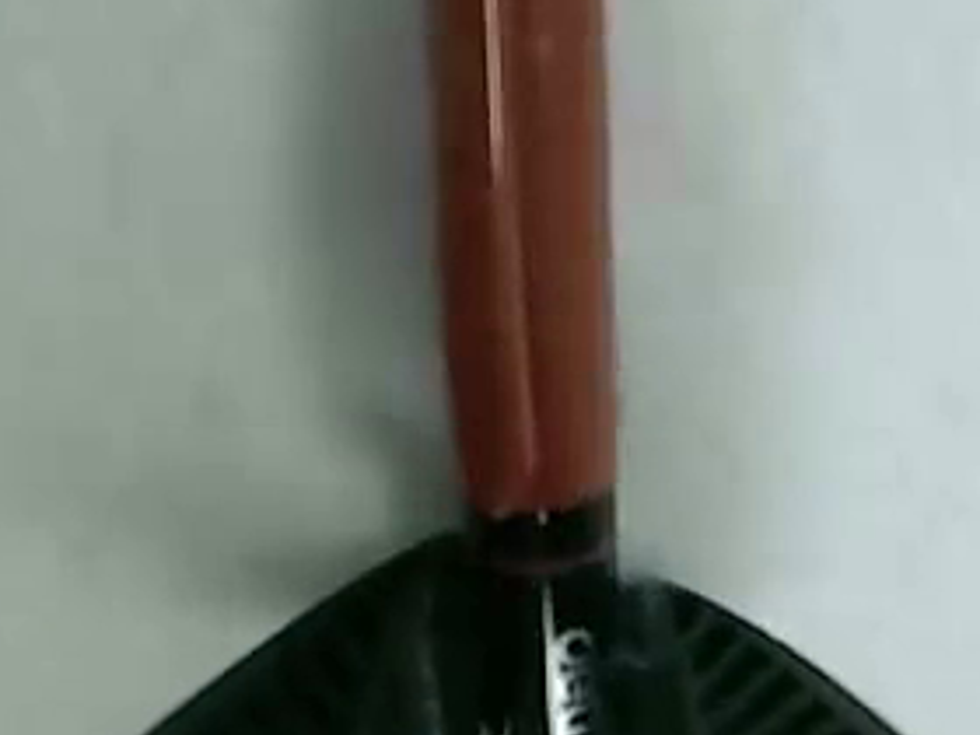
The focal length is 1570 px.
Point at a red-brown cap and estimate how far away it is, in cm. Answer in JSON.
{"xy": [519, 215], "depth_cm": 12.3}
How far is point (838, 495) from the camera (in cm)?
14.4
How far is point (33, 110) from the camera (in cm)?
12.2
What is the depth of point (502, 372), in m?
0.127
